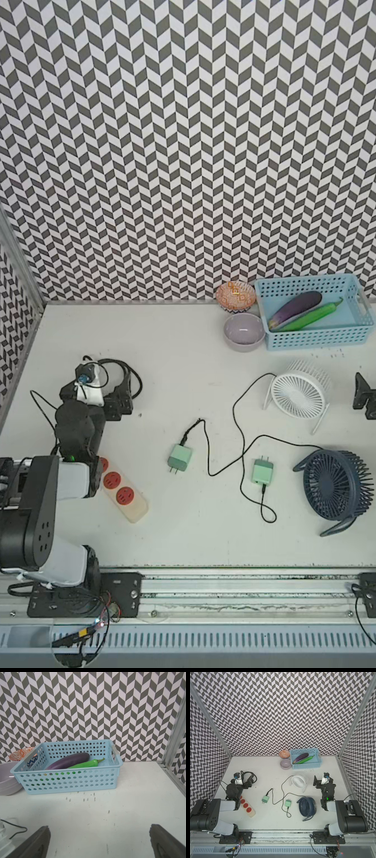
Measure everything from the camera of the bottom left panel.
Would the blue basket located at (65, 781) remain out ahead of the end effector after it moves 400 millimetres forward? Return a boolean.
False
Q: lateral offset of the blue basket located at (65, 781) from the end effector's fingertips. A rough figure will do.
Left by 7 centimetres.
